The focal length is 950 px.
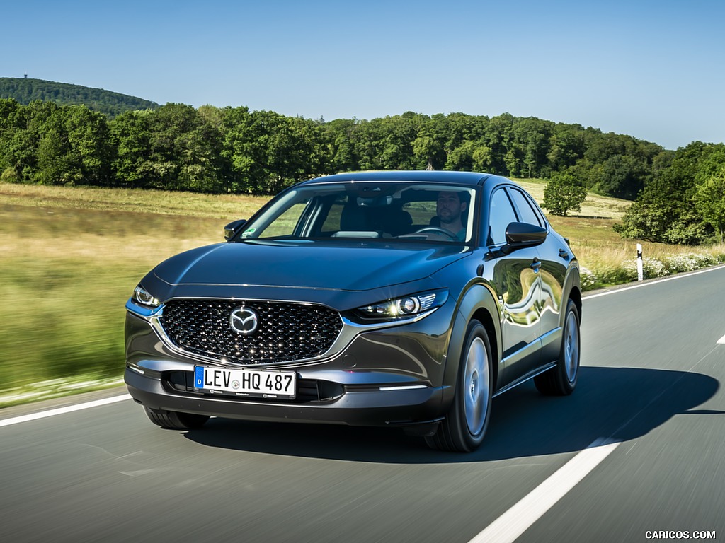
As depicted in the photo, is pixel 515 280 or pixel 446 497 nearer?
pixel 446 497

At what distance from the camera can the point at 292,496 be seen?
4461 mm

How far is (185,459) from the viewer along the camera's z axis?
204 inches

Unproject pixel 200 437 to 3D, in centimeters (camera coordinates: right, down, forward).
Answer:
(-97, 99, 570)

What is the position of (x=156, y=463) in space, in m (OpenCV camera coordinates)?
(-1.10, 1.02, 5.09)

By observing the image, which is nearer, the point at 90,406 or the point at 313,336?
the point at 313,336

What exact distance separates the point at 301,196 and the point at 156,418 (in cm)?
186

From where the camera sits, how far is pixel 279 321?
15.7ft

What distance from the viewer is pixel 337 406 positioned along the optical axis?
4.77 meters

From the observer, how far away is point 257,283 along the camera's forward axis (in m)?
4.92

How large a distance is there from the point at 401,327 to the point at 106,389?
3.55 metres

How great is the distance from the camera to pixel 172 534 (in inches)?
152

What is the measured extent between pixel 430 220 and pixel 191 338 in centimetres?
189

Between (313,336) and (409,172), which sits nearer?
(313,336)

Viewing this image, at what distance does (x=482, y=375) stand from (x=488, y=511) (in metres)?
1.37

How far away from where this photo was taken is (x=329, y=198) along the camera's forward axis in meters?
6.53

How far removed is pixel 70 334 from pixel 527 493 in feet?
24.0

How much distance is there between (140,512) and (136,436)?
1.62 metres

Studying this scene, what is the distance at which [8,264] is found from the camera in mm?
17906

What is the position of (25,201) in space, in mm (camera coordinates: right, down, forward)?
(-15624, -3263, 44188)

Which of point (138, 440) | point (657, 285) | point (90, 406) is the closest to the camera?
point (138, 440)

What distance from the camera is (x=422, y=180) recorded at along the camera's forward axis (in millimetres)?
6512

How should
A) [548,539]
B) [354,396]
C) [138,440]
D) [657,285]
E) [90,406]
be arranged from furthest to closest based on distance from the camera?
1. [657,285]
2. [90,406]
3. [138,440]
4. [354,396]
5. [548,539]
